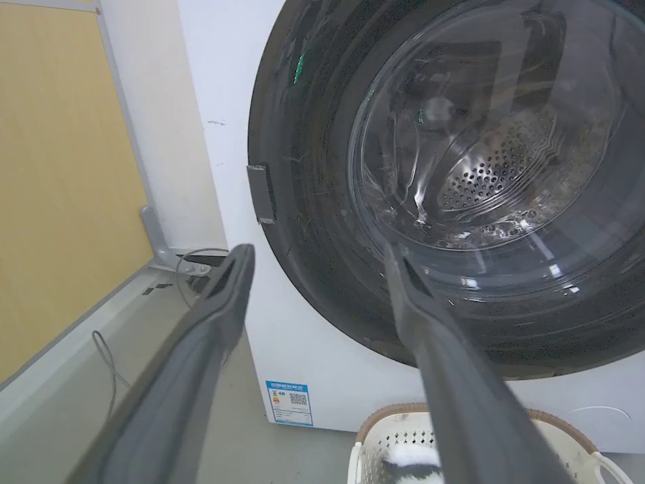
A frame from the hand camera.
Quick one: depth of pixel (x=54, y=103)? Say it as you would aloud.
Seven hundred thirteen millimetres.
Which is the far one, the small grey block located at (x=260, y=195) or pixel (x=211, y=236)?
Pixel (x=211, y=236).
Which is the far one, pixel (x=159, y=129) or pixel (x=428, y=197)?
Pixel (x=159, y=129).
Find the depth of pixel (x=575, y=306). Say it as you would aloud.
Three hundred fifty-five millimetres.
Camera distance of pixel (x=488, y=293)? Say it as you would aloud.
Three hundred ninety-four millimetres.
